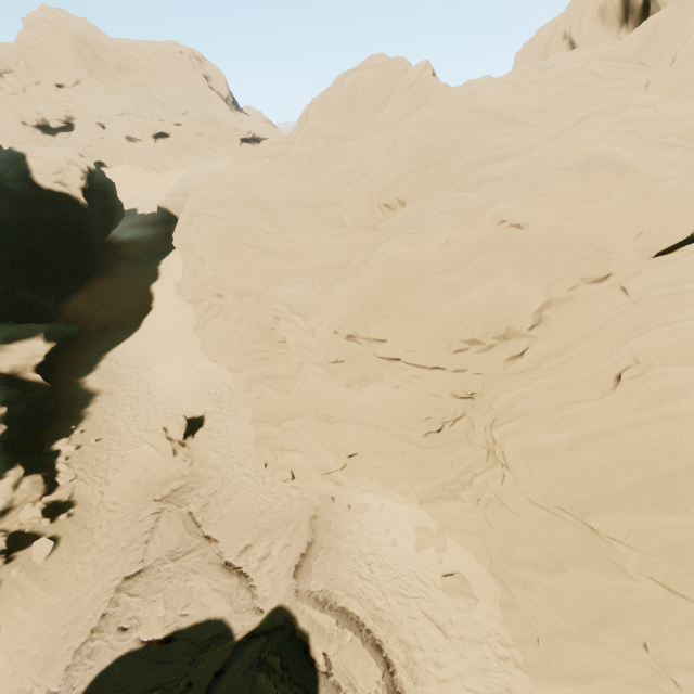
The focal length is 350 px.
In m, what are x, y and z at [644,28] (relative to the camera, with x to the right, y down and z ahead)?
(16.69, -17.84, 19.45)

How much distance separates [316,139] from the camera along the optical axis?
21.7 m

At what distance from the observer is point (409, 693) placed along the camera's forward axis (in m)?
10.3

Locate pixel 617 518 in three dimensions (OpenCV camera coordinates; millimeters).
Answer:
(5449, 3461, 6988)

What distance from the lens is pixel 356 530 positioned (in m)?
14.2

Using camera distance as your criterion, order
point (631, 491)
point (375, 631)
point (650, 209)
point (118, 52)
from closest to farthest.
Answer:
point (631, 491) < point (650, 209) < point (375, 631) < point (118, 52)

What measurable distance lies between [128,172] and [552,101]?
66.3 metres

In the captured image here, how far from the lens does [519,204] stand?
421 inches

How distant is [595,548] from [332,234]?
1706 centimetres

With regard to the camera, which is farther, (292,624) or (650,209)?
(292,624)

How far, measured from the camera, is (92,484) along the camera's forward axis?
17141 mm

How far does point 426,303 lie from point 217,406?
14.9 m

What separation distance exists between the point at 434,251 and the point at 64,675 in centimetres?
1895

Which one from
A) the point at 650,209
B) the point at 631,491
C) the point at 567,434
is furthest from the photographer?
the point at 650,209

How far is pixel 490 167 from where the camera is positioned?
1267 cm

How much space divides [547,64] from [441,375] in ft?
73.9

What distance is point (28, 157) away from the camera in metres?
31.7

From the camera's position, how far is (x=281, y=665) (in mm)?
11000

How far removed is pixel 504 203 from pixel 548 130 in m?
7.04

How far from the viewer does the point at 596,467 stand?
7508mm

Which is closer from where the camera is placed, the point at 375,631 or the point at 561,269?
the point at 561,269

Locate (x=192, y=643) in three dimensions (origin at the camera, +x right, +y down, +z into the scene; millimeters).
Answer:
(-5194, 9969, 11664)
